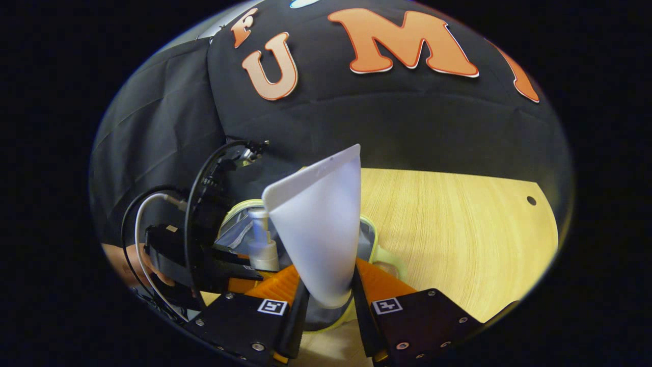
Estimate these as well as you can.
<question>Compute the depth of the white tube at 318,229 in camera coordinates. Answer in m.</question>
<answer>0.070 meters from the camera.</answer>
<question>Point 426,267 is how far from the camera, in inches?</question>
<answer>9.2 inches, roughly.</answer>
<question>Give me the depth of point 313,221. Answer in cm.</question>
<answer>6.8 centimeters, roughly.</answer>
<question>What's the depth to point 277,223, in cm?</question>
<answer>Roughly 6.2 centimeters from the viewpoint.</answer>
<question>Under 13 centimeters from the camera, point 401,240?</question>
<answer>no</answer>
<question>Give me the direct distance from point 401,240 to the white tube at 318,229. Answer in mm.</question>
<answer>Around 309 millimeters.</answer>
